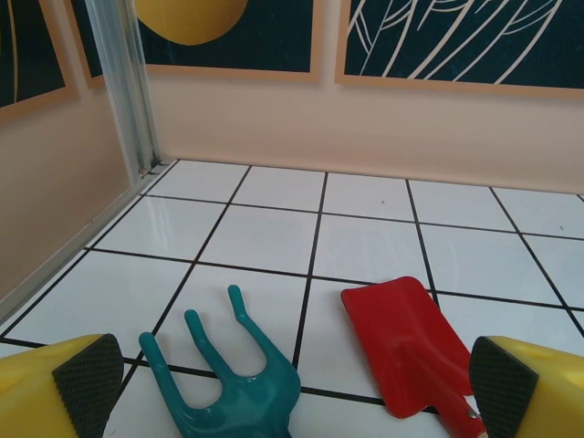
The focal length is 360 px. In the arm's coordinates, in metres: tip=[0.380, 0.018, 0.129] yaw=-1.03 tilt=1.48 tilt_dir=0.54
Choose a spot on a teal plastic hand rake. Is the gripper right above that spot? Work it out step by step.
Teal plastic hand rake: at (228, 383)
Where the gripper would land: below the picture
Offset right in the picture ≈ -0.034 m
Offset up in the picture ≈ 0.067 m
Picture right, in the arm's axes = (cos(yaw), sin(yaw)) = (cos(-1.03), sin(-1.03)) = (0.515, -0.857)
Picture up, in the arm's axes = (-sin(yaw), cos(yaw)) = (0.857, 0.515)
Move = offset right × picture right + offset up × picture up = -0.034 × (0.515, -0.857) + 0.067 × (0.857, 0.515) = (0.040, 0.064) m
New position = tip + move = (0.380, 0.018) + (0.040, 0.064) = (0.420, 0.082) m
Distance to move = √(0.040² + 0.064²) = 0.075 m
Lined up (within 0.02 m)? 0.075 ≥ 0.02, so no
